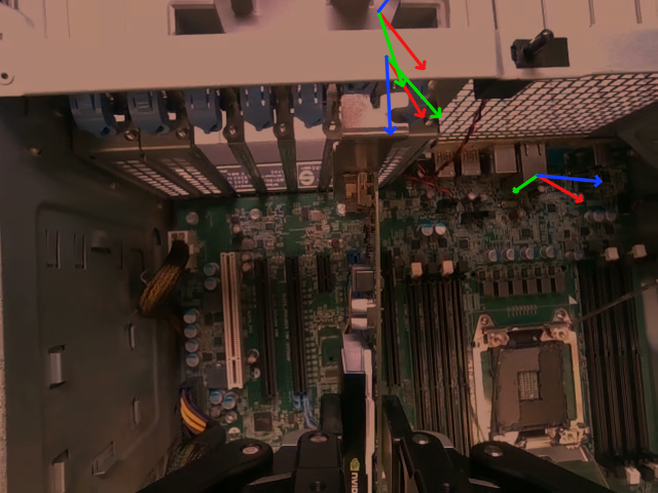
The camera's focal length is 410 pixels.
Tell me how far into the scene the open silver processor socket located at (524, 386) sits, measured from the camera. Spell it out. Two hundred seventy-seven millimetres
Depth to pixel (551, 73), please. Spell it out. One hundred thirty-three millimetres
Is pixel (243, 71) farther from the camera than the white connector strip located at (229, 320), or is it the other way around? The white connector strip located at (229, 320)
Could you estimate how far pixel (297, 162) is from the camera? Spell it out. Two hundred six millimetres
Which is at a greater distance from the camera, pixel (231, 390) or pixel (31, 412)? Pixel (231, 390)
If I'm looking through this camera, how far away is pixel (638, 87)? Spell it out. One hundred eighty-three millimetres
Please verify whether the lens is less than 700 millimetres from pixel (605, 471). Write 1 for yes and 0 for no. 1
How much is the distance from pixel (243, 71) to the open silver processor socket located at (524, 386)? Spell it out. Two hundred sixty-eight millimetres
